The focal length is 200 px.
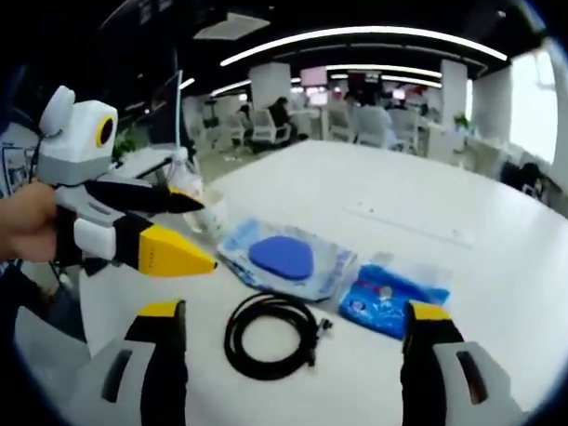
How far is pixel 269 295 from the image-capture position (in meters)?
0.254

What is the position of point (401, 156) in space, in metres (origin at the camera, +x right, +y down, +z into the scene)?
(0.508, -0.250, 0.729)

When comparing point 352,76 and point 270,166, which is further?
point 352,76

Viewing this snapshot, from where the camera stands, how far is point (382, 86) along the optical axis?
2314 millimetres

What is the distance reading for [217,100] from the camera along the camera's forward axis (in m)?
4.488

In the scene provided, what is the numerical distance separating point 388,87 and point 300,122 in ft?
10.250

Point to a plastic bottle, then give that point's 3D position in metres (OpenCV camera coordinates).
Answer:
[180,181], at (-0.199, -0.061, 0.340)

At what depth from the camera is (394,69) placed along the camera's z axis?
357.5 centimetres

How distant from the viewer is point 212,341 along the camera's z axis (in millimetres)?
196

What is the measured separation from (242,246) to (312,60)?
18.518 ft

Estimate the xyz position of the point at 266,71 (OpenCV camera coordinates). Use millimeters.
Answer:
(-504, -3743, 4213)

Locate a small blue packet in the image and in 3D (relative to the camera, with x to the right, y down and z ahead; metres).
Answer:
[388, 303], at (0.128, 0.112, 0.201)

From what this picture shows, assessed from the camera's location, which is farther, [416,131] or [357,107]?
[416,131]

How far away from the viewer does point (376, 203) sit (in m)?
0.427

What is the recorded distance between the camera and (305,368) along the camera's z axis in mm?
162

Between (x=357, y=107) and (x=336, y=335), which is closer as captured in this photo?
(x=336, y=335)

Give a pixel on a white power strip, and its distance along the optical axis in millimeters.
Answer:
[408,223], 348 millimeters

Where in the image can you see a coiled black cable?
(272, 334)

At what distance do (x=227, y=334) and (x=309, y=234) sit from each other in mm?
209

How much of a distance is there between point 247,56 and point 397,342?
19.675ft

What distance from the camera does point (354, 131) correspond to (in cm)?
214.5
